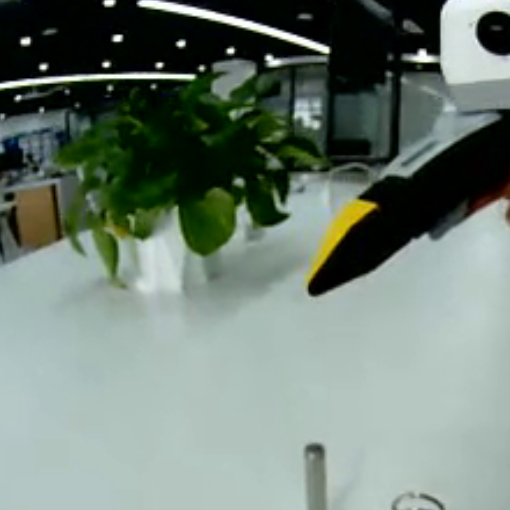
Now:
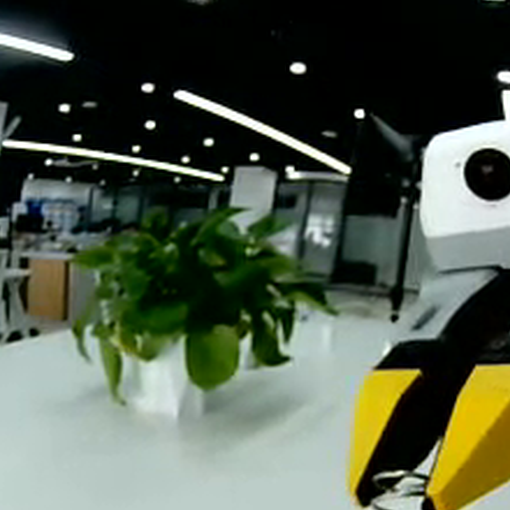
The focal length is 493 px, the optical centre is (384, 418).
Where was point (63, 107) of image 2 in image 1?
[24, 40]
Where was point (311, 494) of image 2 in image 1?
[324, 340]
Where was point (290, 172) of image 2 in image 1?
[270, 61]
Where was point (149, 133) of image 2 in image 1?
[118, 46]
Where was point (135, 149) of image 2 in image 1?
[105, 65]
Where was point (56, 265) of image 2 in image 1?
[43, 192]
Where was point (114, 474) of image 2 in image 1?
[120, 351]
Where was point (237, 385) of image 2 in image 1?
[238, 251]
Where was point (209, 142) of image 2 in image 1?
[182, 44]
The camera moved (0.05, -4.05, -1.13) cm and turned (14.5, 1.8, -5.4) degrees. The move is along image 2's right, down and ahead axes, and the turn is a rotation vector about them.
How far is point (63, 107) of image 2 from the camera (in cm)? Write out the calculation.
In image 1: (24, 40)
Lens distortion: too large to triangulate
Depth ≈ 412.0 cm
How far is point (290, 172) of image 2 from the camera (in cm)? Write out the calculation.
In image 1: (270, 61)
Lens distortion: too large to triangulate
Depth ≈ 570.4 cm
